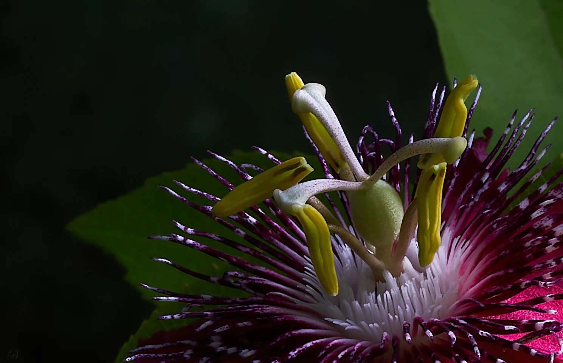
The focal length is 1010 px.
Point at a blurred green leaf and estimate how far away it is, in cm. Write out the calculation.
Position in the image: (157, 219)
Edges: (116, 358), (283, 153)
Apparent size = sqrt((283 - 116)**2 + (358 - 153)**2) = 264 px
True size ~ 4.4 cm
Distance from the camera = focal length * true size / apparent size = 1010 * 4.4 / 264 = 16.8 cm
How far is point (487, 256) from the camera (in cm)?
12.8
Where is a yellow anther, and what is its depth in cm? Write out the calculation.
Position in the image: (430, 212)
Edges: (425, 266), (435, 165)
Apparent size = sqrt((435 - 425)**2 + (266 - 165)**2) = 101 px
True size ~ 1.2 cm
Distance from the camera = focal length * true size / apparent size = 1010 * 1.2 / 101 = 12.0 cm
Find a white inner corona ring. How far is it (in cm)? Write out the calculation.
Position in the image: (387, 295)
Edges: (299, 303), (457, 283)
Apparent size = sqrt((457 - 299)**2 + (303 - 283)**2) = 159 px
True size ~ 2.0 cm
Distance from the camera = focal length * true size / apparent size = 1010 * 2.0 / 159 = 12.7 cm
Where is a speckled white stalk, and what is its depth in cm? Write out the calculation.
Position in the image: (328, 120)
Edges: (302, 88), (366, 178)
Apparent size = sqrt((366 - 302)**2 + (178 - 88)**2) = 110 px
True size ~ 1.3 cm
Distance from the camera = focal length * true size / apparent size = 1010 * 1.3 / 110 = 11.9 cm
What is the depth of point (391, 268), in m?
0.127
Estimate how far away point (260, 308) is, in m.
0.126
